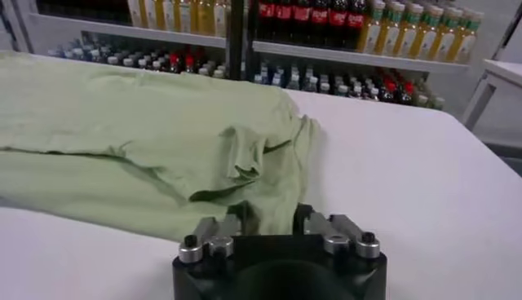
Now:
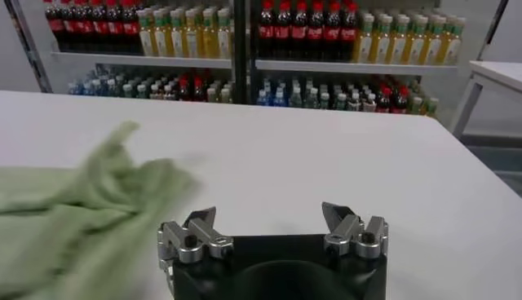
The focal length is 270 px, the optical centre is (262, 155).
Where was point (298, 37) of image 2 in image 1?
[301, 20]
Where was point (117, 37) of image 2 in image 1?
[103, 2]
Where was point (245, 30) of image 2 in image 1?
[244, 7]
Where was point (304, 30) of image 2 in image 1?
[308, 12]
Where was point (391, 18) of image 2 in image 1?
[403, 6]
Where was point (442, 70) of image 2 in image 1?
[452, 68]
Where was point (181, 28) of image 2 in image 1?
out of view
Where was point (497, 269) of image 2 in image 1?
out of view
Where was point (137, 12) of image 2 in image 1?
out of view
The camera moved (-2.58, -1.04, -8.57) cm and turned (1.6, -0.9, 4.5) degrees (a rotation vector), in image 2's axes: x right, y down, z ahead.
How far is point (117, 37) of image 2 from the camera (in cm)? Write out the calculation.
Match in image 1: (103, 2)
Lens distortion: small
Without the rotation = (103, 2) rotated by (-1.6, 0.9, -4.5) degrees = (100, 26)
Parallax in x = 100 - 117 = -17 px
Pixels from centre = 100 - 262 = -162 px
Depth = (focal length * move right - pixels from centre * move ahead) / parallax = (270 * (-2.58) - (-162) * (-8.57)) / (-17) = (-696.6 - 1388.34) / (-17) = -2084.94 / (-17) = 122.6 cm
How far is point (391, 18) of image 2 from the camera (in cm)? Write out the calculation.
Match in image 1: (403, 6)
Lens distortion: small
Without the rotation = (403, 6) rotated by (-1.6, 0.9, -4.5) degrees = (394, 4)
Parallax in y = 4 - 18 = -14 px
Pixels from centre = 4 - 155 = -151 px
Depth = (focal length * move down - pixels from centre * move ahead) / parallax = (270 * (-1.04) - (-151) * (-8.57)) / (-14) = (-280.8 - 1294.07) / (-14) = -1574.87 / (-14) = 112.5 cm
